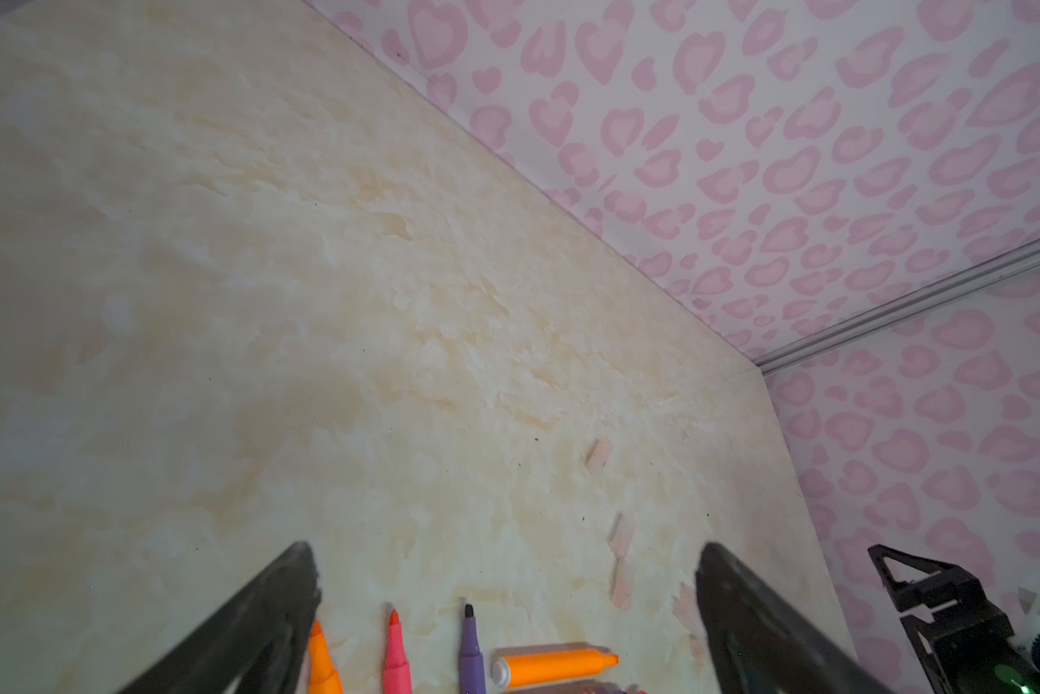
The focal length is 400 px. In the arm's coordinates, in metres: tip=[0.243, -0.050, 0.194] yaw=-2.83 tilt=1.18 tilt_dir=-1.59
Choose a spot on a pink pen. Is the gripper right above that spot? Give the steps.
Pink pen: pixel (396, 670)
Spot straight below the gripper: (285, 606)
Offset right in the image: about 0.064 m
Offset up in the image: about -0.028 m
Image right, in the arm's axes = (cos(yaw), sin(yaw)) = (cos(-2.83), sin(-2.83)) = (-0.952, -0.307)
Image up, in the arm's axes = (-sin(yaw), cos(yaw)) = (0.307, -0.952)
Move = offset right * image right + offset up * image up = 0.064 * (-0.952, -0.307) + (-0.028) * (0.307, -0.952) = (-0.070, 0.007) m
Target = tip + move = (0.243, -0.050) + (-0.070, 0.007) = (0.173, -0.043) m
Length of the move = sqrt((-0.070)^2 + 0.007^2) = 0.070 m
Lined up (within 0.02 m)? 0.070 >= 0.02, so no
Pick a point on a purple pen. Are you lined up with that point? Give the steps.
Purple pen: pixel (471, 668)
Spot straight below the gripper: (285, 606)
Offset right in the image: about 0.115 m
Offset up in the image: about -0.029 m
Image right, in the arm's axes = (cos(yaw), sin(yaw)) = (cos(-2.83), sin(-2.83)) = (-0.952, -0.307)
Image up, in the arm's axes = (-sin(yaw), cos(yaw)) = (0.307, -0.952)
Move = offset right * image right + offset up * image up = 0.115 * (-0.952, -0.307) + (-0.029) * (0.307, -0.952) = (-0.118, -0.008) m
Target = tip + move = (0.243, -0.050) + (-0.118, -0.008) = (0.125, -0.058) m
Length of the move = sqrt((-0.118)^2 + (-0.008)^2) = 0.118 m
Lined up (within 0.02 m)? 0.118 >= 0.02, so no
